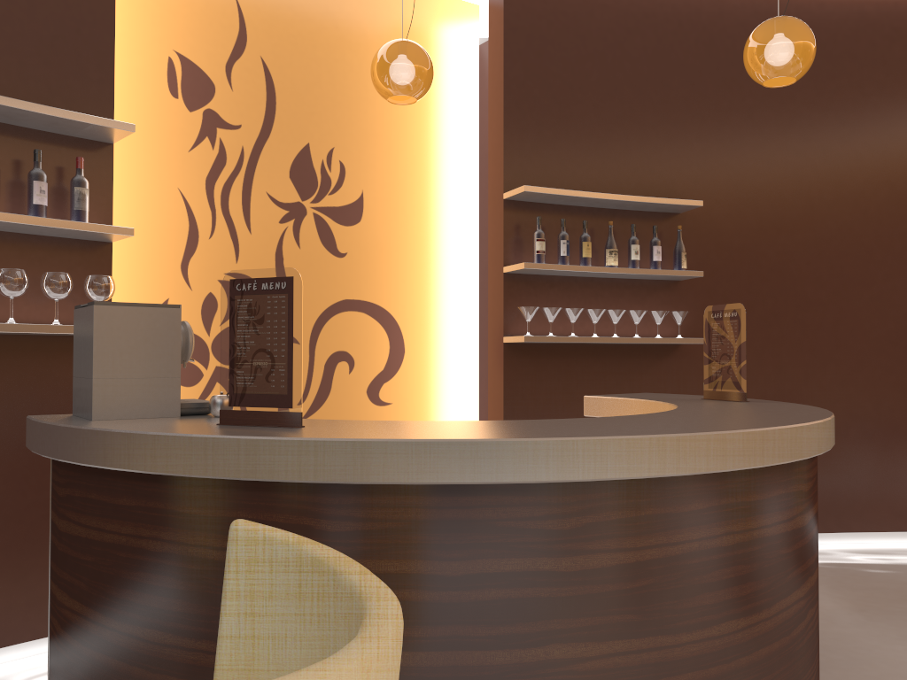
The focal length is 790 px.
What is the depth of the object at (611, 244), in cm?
489.0
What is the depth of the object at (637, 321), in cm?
494.0
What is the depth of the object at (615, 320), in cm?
488.9
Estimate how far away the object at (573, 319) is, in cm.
478.0
